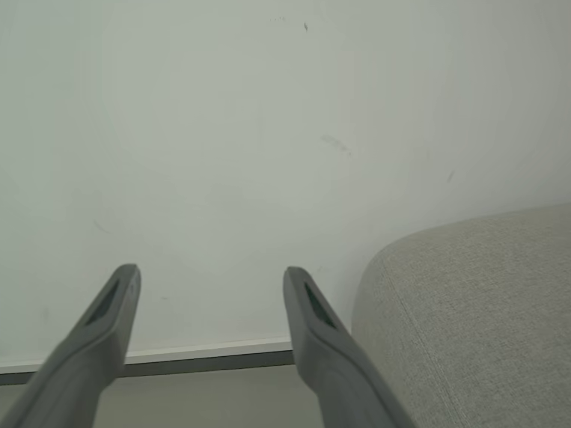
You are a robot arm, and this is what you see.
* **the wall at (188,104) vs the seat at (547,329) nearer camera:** the seat
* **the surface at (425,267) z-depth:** 16 inches
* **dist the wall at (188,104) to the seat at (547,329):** 19 inches
